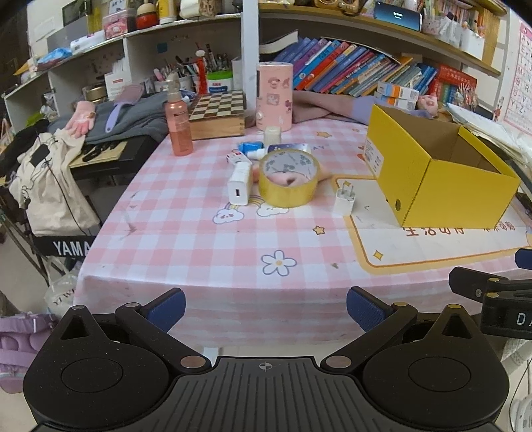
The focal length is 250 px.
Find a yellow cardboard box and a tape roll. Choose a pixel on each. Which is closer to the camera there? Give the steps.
Yellow cardboard box: at (438, 177), depth ≈ 26.4 cm
Tape roll: at (300, 162), depth ≈ 38.2 cm
Comparison: 26.4 < 38.2
Closer: yellow cardboard box
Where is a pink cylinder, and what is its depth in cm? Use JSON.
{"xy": [274, 75], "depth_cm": 46.2}
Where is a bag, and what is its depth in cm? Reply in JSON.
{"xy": [60, 293], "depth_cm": 81.1}
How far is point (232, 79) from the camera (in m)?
0.699
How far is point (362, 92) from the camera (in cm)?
71.5
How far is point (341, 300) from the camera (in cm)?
27.3
